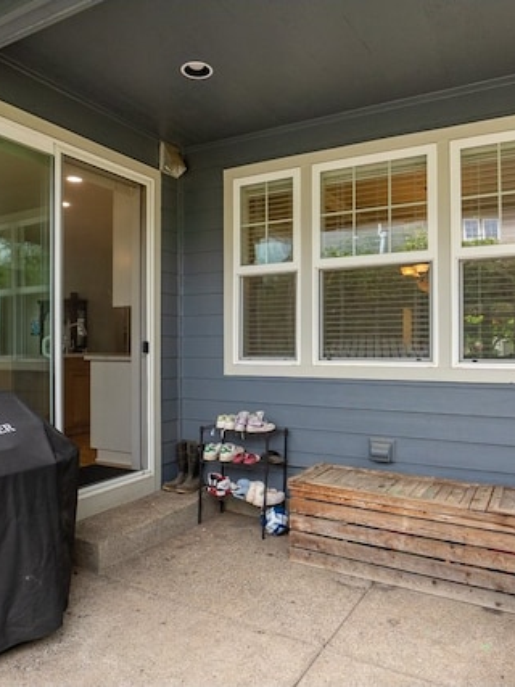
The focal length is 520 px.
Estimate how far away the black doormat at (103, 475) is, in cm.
368.4
